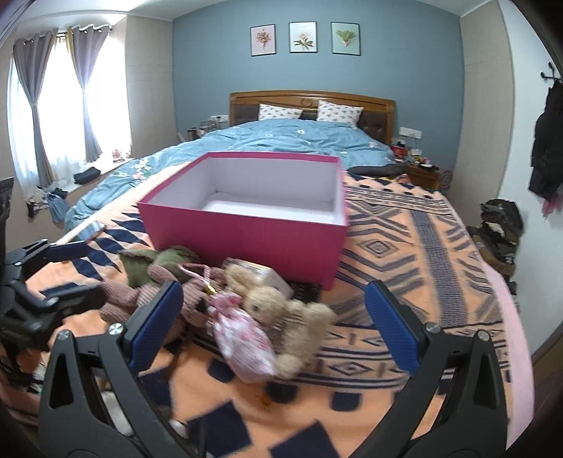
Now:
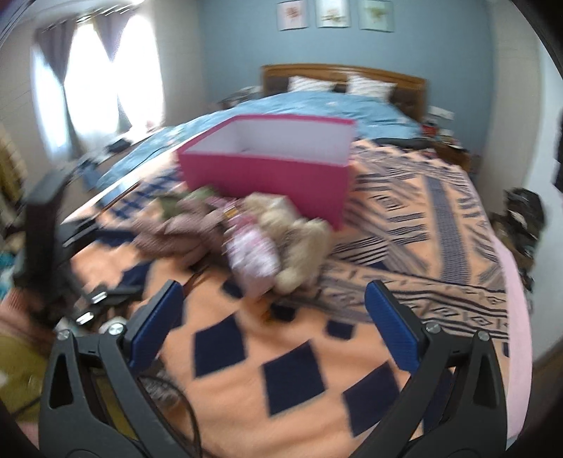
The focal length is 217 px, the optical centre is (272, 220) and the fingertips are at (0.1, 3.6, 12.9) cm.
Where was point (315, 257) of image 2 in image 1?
[317, 340]
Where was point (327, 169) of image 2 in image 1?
[320, 228]
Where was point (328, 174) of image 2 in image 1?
[321, 234]
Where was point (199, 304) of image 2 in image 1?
[188, 388]
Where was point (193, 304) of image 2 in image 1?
[182, 388]
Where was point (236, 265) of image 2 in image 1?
[228, 355]
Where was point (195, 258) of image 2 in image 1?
[174, 333]
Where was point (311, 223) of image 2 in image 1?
[310, 307]
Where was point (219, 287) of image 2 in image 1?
[207, 366]
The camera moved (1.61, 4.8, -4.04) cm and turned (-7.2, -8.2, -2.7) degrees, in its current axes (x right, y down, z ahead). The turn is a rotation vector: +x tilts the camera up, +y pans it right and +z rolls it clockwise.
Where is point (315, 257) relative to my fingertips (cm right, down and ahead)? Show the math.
Match in image 1: (317, 340)
Lens distortion: too large to triangulate
Depth ≈ 20.9 cm
Right of the camera = (x - centre x) * depth / focal length = (315 - 272) * 20.9 / 217 = 4.1 cm
Down from the camera = (y - centre y) * depth / focal length = (257 - 220) * 20.9 / 217 = 3.6 cm
Offset = (right, down, depth) - fingertips = (4.1, 3.6, 20.9) - (0.1, 3.6, 12.9) = (4.0, 0.0, 8.0) cm
If I closed now, would that point be between the fingertips? no
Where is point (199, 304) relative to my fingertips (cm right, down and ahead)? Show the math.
Match in image 1: (188, 388)
Lens distortion: too large to triangulate
Depth ≈ 23.1 cm
Right of the camera ≈ -8.6 cm
Down from the camera ≈ 9.8 cm
Offset = (right, down, depth) - fingertips = (-8.6, 9.8, 23.1) - (0.1, 3.6, 12.9) = (-8.7, 6.2, 10.2) cm
If I closed now, would that point be between the fingertips? no
